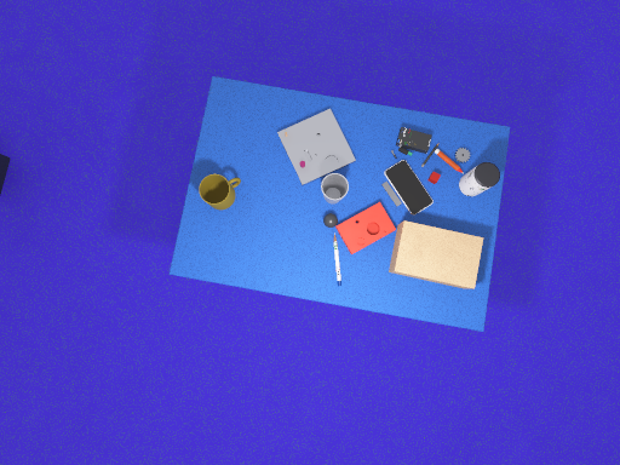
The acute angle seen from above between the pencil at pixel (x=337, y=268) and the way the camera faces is 4 deg.
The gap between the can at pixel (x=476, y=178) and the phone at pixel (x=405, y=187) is 8.4 cm.
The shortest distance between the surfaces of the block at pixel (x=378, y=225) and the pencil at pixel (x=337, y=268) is 1.0 cm.
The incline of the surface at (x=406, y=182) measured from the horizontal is 0 deg.
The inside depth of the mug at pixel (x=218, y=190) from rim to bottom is 8.1 cm.
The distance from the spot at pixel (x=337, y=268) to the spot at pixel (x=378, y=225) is 16.2 cm.
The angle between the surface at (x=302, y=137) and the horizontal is 0 deg.
